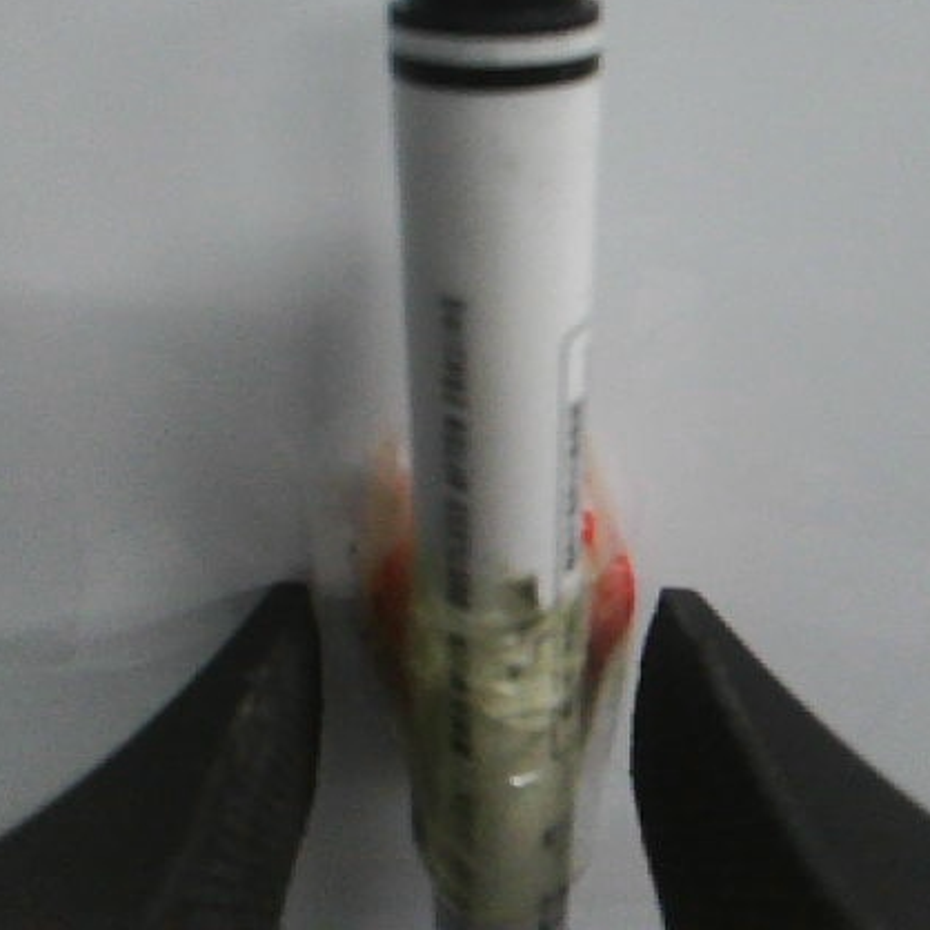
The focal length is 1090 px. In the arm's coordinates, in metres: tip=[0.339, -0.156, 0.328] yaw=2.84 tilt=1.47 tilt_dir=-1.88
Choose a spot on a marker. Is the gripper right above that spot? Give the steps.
Marker: pixel (492, 18)
Spot straight below the gripper: (482, 663)
Error right in the picture ≈ -0.008 m
Error up in the picture ≈ -0.012 m (measured in the arm's xy plane; from this camera angle, the point appears above the landing spot)
Picture right, in the arm's axes = (cos(yaw), sin(yaw)) = (cos(2.84), sin(2.84)) = (-0.955, 0.297)
Picture up, in the arm's axes = (-sin(yaw), cos(yaw)) = (-0.297, -0.955)
Move = error right × picture right + error up × picture up = -0.008 × (-0.955, 0.297) + (-0.012) × (-0.297, -0.955) = (0.011, 0.009) m
Goal = tip + move = (0.339, -0.156) + (0.011, 0.009) = (0.350, -0.147) m
Length of the move = √(0.011² + 0.009²) = 0.014 m
Lined up (within 0.02 m)? 0.014 < 0.02, so yes
